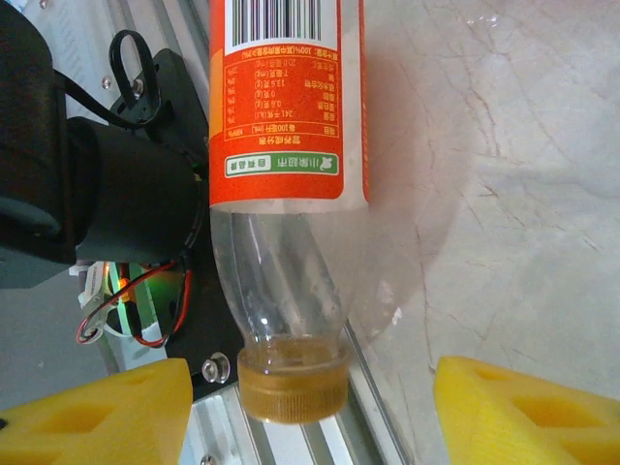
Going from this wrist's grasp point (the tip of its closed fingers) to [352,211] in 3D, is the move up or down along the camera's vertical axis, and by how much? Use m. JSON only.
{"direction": "up", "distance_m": 0.042}

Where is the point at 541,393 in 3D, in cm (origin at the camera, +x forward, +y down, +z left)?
(7.0, 3.0, -4.4)

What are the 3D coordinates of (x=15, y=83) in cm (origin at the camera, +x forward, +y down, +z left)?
(10.5, -4.2, 8.1)

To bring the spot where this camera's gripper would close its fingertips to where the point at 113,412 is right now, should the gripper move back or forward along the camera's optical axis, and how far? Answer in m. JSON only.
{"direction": "back", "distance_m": 0.027}

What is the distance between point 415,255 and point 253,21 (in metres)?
0.097

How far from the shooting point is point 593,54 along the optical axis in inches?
4.73

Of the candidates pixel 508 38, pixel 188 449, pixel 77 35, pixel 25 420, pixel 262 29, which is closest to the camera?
pixel 25 420

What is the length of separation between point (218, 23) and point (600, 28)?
0.400ft

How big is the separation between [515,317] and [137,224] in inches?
5.89

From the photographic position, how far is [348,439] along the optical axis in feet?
0.492

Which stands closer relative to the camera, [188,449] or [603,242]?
[603,242]

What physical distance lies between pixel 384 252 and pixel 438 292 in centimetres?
2.5

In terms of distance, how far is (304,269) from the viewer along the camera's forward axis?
0.406 feet

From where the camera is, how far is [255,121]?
0.114m

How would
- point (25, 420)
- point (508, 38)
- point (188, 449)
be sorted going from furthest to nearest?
point (188, 449), point (508, 38), point (25, 420)

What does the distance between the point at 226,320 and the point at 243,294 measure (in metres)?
0.054

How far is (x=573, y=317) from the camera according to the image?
0.116 meters

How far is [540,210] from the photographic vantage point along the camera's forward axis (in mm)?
124

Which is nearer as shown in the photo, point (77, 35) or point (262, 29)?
point (262, 29)

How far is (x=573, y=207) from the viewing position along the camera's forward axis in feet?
0.390

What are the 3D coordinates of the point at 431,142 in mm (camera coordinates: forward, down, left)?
(145, -35, -48)

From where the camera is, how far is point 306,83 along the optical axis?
0.370 ft

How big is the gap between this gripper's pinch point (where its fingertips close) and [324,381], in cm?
3.3

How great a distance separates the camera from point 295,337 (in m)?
0.126

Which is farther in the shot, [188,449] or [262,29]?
[188,449]

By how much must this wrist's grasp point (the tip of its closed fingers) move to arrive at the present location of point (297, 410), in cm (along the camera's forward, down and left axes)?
(2.7, 2.1, 0.4)

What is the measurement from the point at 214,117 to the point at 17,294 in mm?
280
